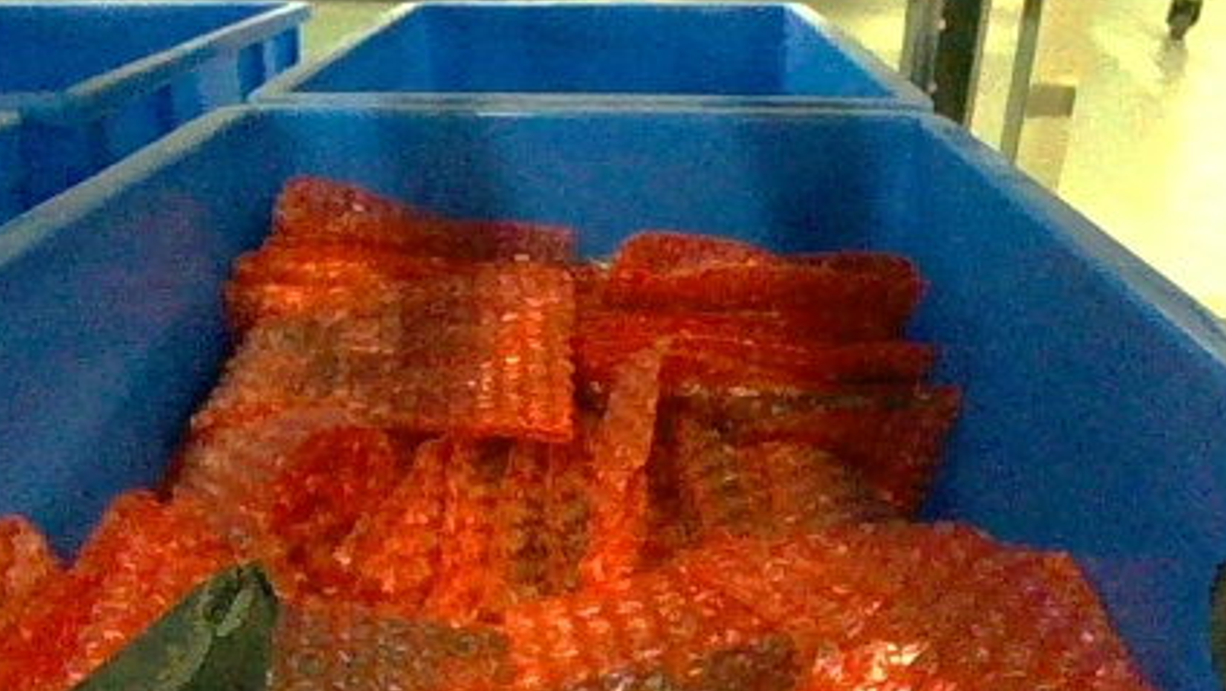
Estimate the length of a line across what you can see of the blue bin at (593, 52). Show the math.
Real size: about 35.1 cm
Edges: (334, 50), (872, 55)
Size in pixels = sqrt((872 - 334)^2 + (55 - 50)^2) = 538 px
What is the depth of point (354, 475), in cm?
36.9
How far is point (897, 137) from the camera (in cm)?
57.0
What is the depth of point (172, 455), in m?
0.445
